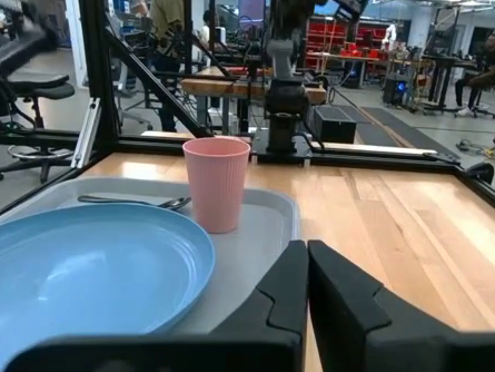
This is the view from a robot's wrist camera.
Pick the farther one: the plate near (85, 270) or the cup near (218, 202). The cup
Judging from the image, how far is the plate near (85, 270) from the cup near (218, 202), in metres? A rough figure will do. 0.16 metres
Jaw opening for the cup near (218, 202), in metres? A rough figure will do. 0.06 metres
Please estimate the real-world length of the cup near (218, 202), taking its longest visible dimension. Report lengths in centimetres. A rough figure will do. 12 centimetres
